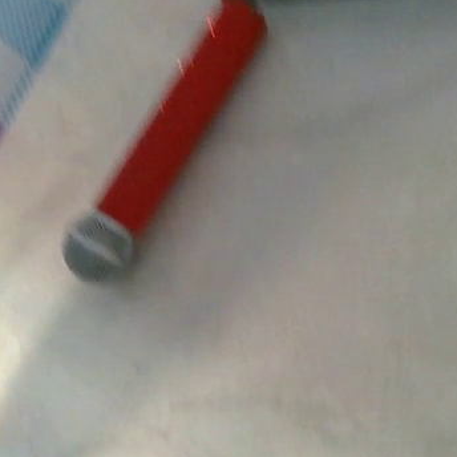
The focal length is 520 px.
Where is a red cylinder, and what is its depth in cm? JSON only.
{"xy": [178, 120], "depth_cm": 37.2}
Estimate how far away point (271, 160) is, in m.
0.35
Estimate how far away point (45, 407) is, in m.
0.40
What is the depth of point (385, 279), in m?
0.27
